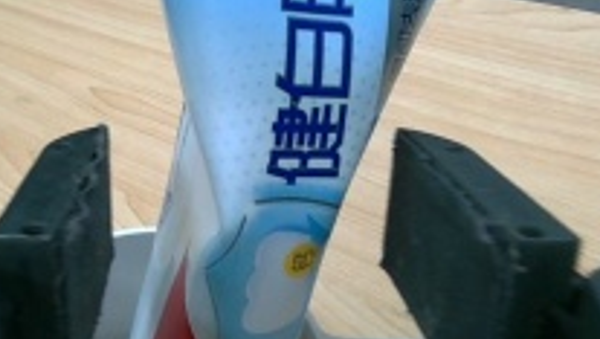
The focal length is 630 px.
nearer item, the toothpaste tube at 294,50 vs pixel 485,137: toothpaste tube at 294,50
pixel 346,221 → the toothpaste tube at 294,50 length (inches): 8.1
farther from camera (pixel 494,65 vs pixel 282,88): pixel 494,65
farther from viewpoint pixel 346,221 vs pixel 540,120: pixel 540,120
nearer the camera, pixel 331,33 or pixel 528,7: pixel 331,33
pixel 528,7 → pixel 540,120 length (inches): 4.0
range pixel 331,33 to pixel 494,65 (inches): 11.6
